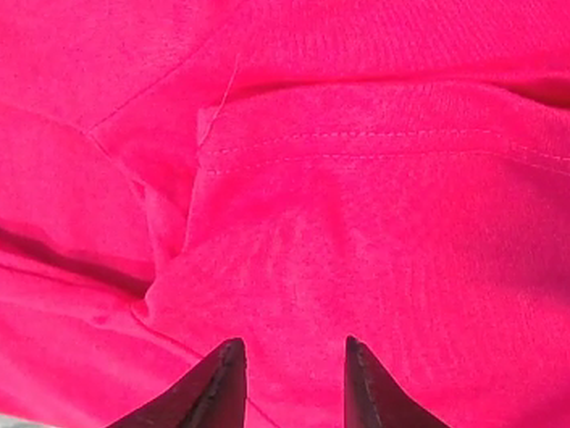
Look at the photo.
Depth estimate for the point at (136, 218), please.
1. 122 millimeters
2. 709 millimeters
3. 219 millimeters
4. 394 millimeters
3
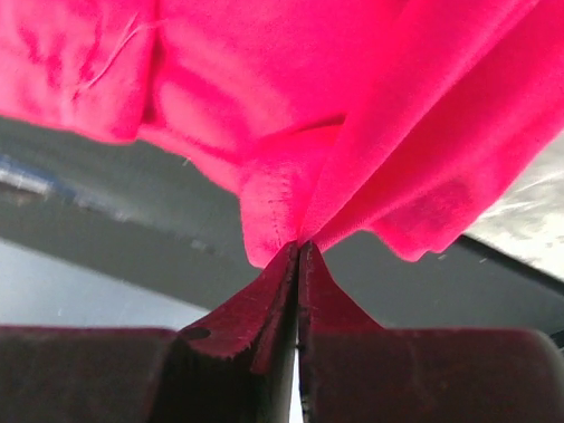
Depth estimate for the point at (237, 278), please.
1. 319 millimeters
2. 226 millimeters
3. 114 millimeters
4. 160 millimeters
2
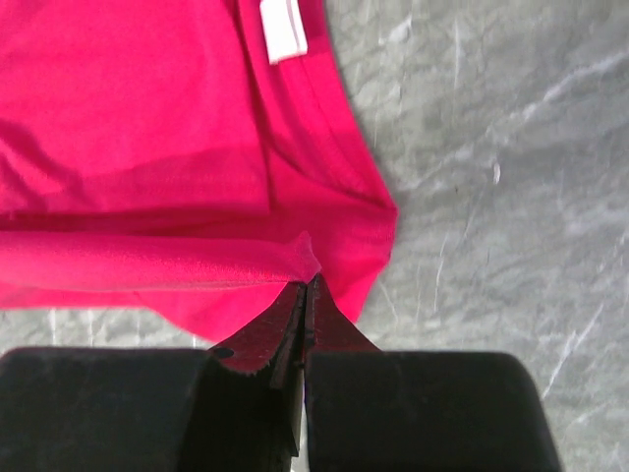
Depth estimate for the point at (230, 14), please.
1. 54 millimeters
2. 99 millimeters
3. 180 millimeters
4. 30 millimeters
3
